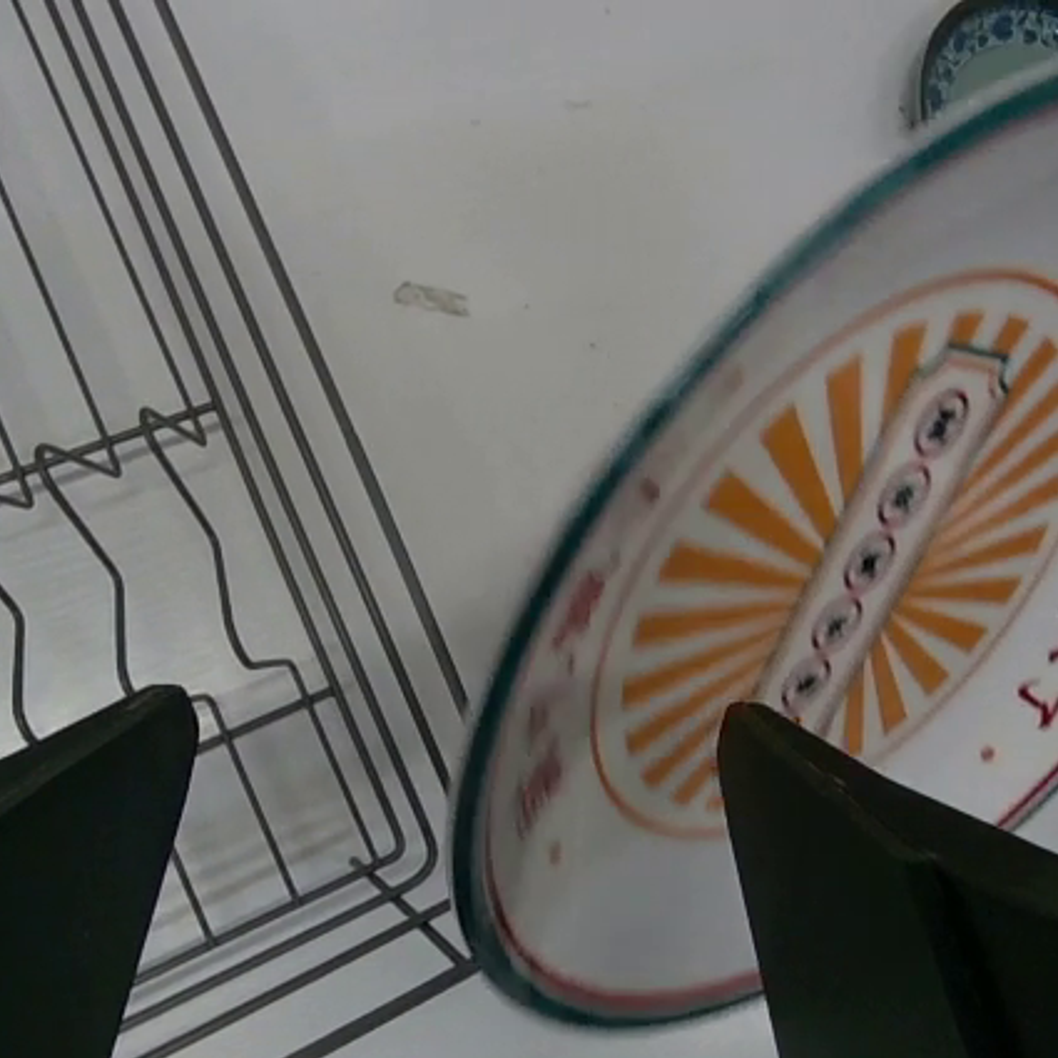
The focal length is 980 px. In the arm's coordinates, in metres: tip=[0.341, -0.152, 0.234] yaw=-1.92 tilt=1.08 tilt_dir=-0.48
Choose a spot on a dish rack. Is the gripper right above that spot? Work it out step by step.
Dish rack: at (33, 466)
Spot straight below the gripper: (450, 715)
Offset right in the image ≈ -0.109 m
Offset up in the image ≈ 0.100 m
Image right, in the arm's axes = (cos(yaw), sin(yaw)) = (cos(-1.92), sin(-1.92)) = (-0.342, -0.940)
Image up, in the arm's axes = (-sin(yaw), cos(yaw)) = (0.940, -0.342)
Move = offset right · image right + offset up · image up = -0.109 · (-0.342, -0.940) + 0.100 · (0.940, -0.342) = (0.131, 0.068) m
Target = tip + move = (0.341, -0.152) + (0.131, 0.068) = (0.472, -0.084) m
Distance to move = √(0.131² + 0.068²) = 0.148 m
Lined up (within 0.02 m)? 0.148 ≥ 0.02, so no
